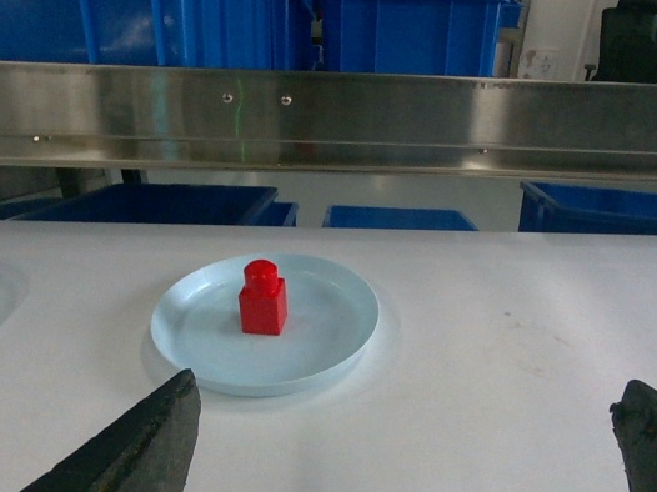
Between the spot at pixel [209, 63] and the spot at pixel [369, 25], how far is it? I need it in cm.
50.6 centimetres
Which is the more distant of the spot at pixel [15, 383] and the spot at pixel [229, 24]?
the spot at pixel [229, 24]
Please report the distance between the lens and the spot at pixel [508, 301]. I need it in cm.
46.0 centimetres
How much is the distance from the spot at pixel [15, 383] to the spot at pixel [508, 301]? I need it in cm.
40.8 centimetres
